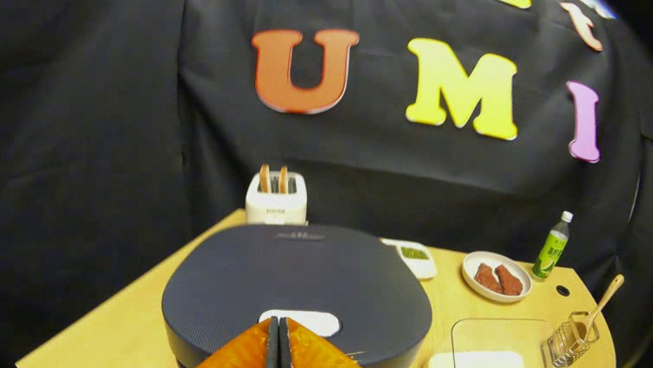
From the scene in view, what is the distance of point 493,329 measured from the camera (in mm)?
370

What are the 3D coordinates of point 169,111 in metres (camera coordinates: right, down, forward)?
(-0.480, -0.276, 0.742)

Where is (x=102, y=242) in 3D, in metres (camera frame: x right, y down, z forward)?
(-0.680, 0.185, 0.619)

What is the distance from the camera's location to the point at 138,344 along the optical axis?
258 millimetres

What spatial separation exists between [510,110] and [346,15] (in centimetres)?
57.4

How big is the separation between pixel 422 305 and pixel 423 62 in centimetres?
74.6

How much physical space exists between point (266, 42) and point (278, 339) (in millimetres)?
854

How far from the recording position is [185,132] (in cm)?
80.3

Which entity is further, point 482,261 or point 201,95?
point 201,95

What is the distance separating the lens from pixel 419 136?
29.21 inches

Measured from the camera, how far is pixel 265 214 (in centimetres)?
48.4

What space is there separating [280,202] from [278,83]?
45.6cm

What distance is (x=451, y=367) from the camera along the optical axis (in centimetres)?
26.8

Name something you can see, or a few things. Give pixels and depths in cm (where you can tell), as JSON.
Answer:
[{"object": "wooden spoon", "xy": [603, 302]}, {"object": "white button", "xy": [310, 319], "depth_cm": 15.0}, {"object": "white toaster", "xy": [276, 197], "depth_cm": 51.0}, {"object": "green bottle", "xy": [550, 245]}, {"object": "wire chopstick holder", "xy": [566, 336]}, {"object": "rice cooker", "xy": [295, 286], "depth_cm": 18.5}]

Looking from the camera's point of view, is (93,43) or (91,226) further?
(91,226)

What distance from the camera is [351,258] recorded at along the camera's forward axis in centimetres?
23.6

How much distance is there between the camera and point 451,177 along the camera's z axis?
745mm

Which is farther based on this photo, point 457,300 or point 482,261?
point 482,261
